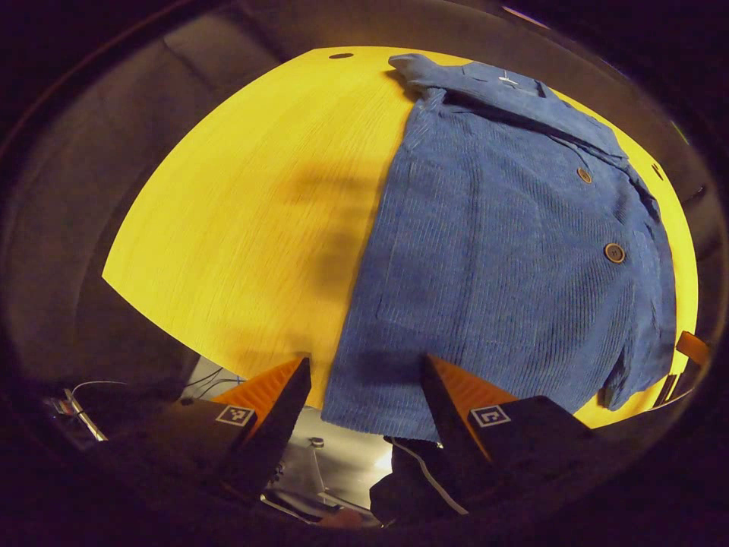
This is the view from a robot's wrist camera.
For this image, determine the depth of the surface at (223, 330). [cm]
The camera is 15.0 cm from the surface at (223, 330).
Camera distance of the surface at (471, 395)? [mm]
It's roughly 90 mm from the lens.
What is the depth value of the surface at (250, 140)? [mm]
Depth: 194 mm.
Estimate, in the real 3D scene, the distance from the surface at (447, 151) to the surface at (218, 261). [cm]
The distance is about 21.9 cm.
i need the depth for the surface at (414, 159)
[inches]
7.0 in.
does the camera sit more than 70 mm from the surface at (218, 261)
Yes
